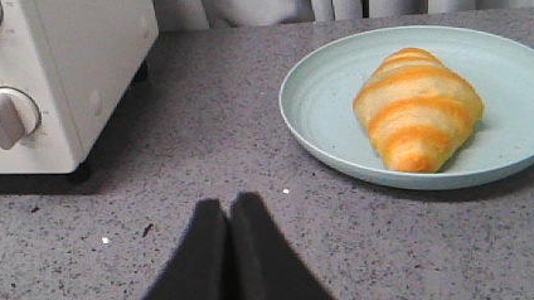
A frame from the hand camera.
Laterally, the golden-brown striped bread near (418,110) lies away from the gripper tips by 0.12 m to the right.
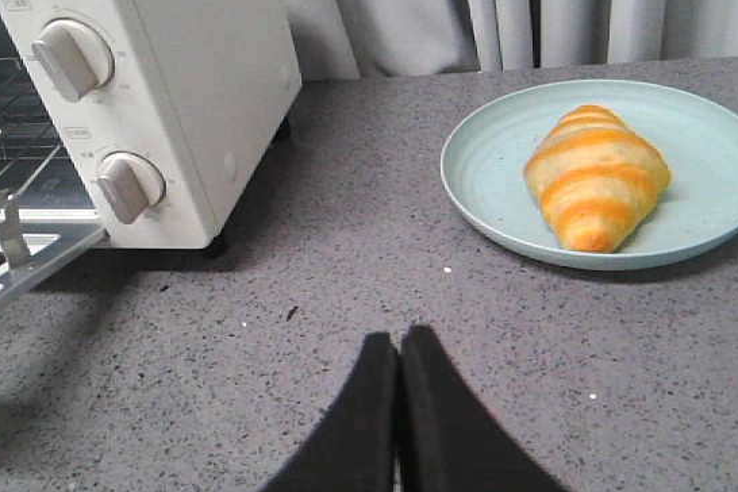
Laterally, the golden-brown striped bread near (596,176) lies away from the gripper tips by 0.11 m to the right.
